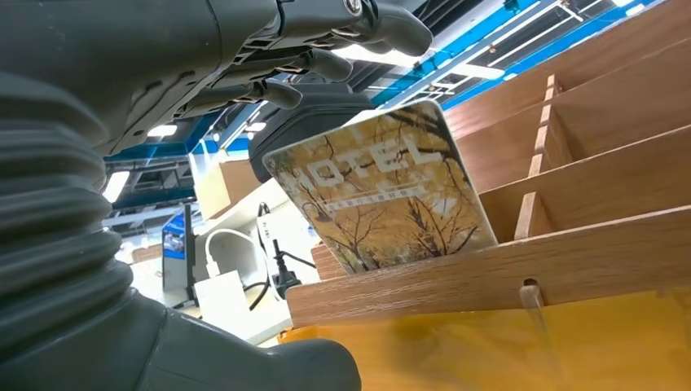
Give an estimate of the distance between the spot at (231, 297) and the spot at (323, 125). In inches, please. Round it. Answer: Estimated: 15 inches.
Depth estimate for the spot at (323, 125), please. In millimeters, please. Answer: I'd estimate 693 millimeters.
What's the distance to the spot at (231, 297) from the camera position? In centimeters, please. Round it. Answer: About 41 centimeters.
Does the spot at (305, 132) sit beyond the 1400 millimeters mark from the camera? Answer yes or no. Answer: No
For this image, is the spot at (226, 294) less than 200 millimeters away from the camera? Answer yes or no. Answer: No
